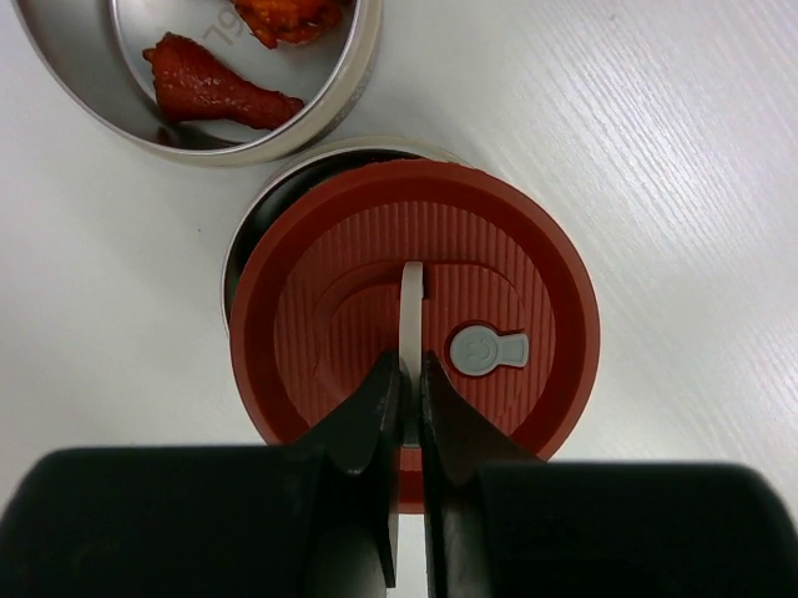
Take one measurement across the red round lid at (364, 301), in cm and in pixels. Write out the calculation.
True size ≈ 10.8 cm
Opposite edges: (236, 294), (597, 316)
Size in the image = √((597 - 236)² + (316 - 294)²) = 362 px
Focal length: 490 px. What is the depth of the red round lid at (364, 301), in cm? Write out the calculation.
Distance from the camera = focal length · true size / size in the image = 490 · 10.8 / 362 = 14.6 cm
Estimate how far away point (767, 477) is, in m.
0.249
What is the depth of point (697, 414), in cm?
24.0
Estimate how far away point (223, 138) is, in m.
0.200
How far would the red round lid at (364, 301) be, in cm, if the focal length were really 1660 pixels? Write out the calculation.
Distance from the camera = focal length · true size / size in the image = 1660 · 10.8 / 362 = 49.5 cm
